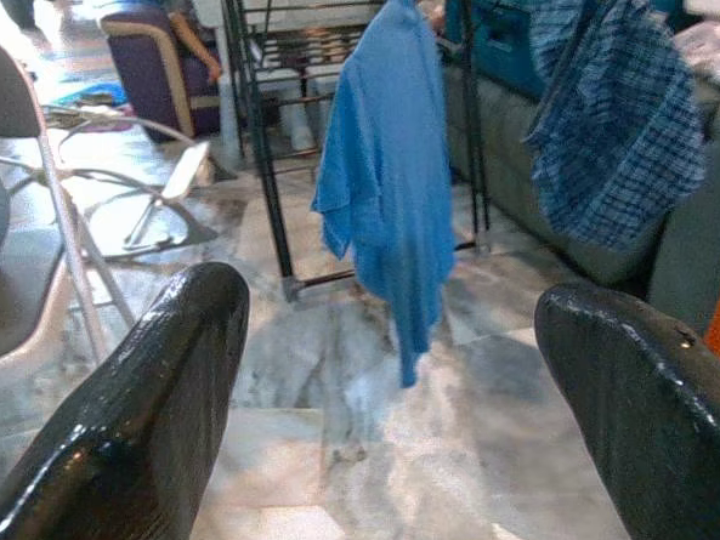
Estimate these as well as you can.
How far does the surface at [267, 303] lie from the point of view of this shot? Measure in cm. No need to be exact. ~125 cm.
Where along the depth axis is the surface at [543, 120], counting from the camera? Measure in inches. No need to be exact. ~33 in.
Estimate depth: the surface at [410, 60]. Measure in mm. ~663 mm.
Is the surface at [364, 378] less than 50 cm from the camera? No.
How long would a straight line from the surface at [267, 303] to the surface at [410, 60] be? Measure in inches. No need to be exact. ~30 in.
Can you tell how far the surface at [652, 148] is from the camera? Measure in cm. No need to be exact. ~74 cm.
